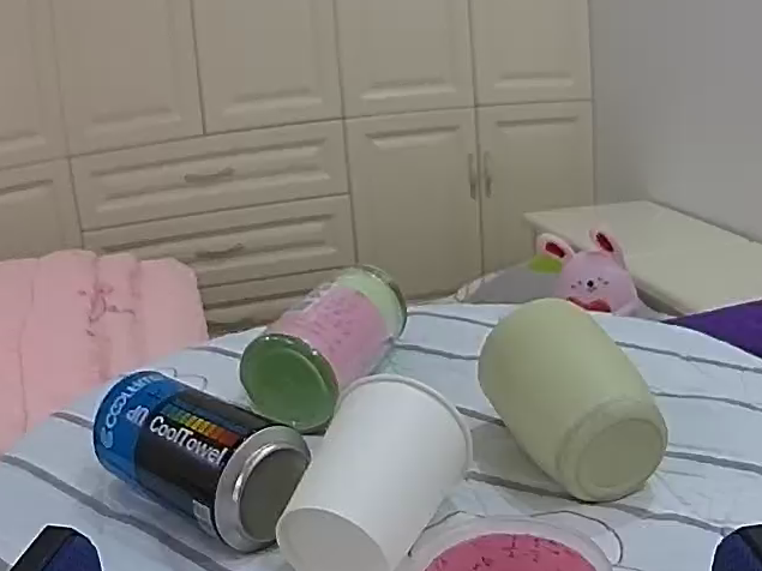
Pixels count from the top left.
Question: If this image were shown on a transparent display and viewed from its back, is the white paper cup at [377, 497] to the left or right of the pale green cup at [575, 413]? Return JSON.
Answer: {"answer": "right"}

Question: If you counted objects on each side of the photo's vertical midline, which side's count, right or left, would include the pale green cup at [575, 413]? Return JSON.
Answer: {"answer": "right"}

